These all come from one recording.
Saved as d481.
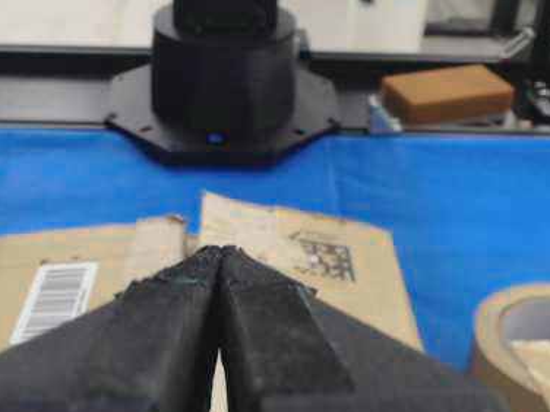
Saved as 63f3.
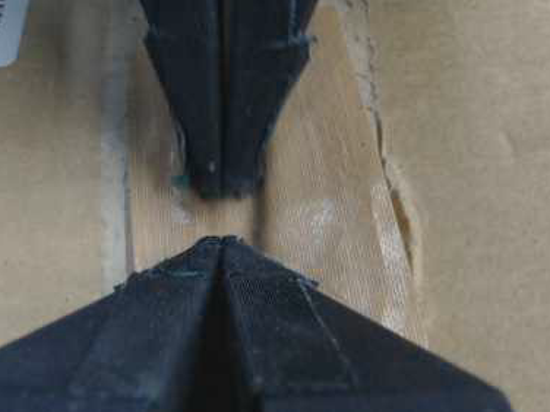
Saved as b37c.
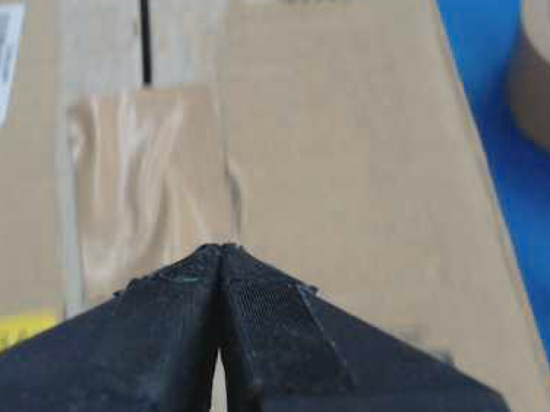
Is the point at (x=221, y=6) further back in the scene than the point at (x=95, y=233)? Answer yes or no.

yes

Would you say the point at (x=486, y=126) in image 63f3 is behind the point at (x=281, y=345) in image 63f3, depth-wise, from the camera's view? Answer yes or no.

yes

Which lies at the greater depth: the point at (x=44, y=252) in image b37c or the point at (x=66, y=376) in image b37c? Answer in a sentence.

I think the point at (x=44, y=252) in image b37c.

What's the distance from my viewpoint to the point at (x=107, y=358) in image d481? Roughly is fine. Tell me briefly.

Around 0.09m.

